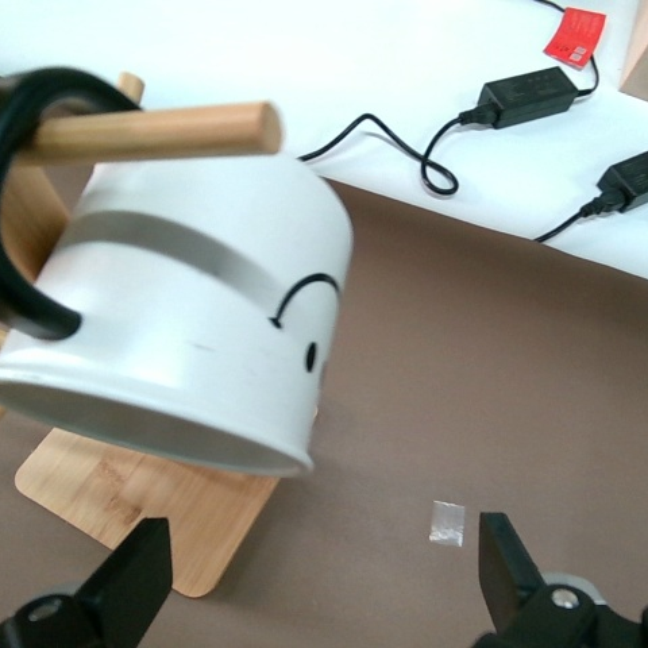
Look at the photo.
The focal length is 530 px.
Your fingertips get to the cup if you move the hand thirty-four millimetres to the left, sixty-six millimetres up and twenty-nine millimetres back.
